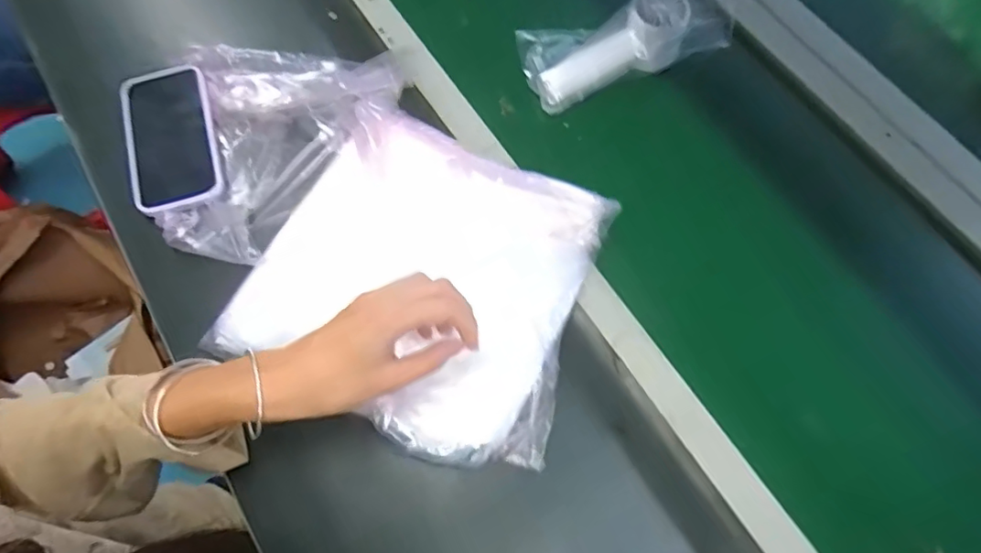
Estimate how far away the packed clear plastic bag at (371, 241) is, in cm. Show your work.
Edges: (212, 327), (543, 465)
Actual size across the view ~ 29.7 cm
Apparent size = sqrt((543 - 212)**2 + (465 - 327)**2) = 359 px
Focal length ~ 570 px
Depth = focal length * actual size / apparent size = 570 * 29.7 / 359 = 47.2 cm
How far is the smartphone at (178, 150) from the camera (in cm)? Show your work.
Edges: (154, 71), (182, 207)
Actual size across the view ~ 12.8 cm
Apparent size = sqrt((182 - 154)**2 + (207 - 71)**2) = 139 px
Depth = focal length * actual size / apparent size = 570 * 12.8 / 139 = 52.5 cm
